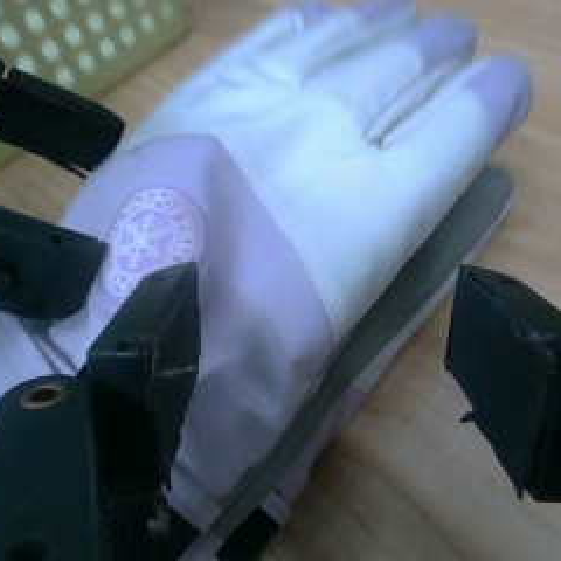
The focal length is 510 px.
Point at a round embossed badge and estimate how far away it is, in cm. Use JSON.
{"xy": [157, 237], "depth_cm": 10.0}
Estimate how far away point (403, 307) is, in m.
0.15
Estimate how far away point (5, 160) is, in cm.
26.9
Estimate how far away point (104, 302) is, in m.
0.10
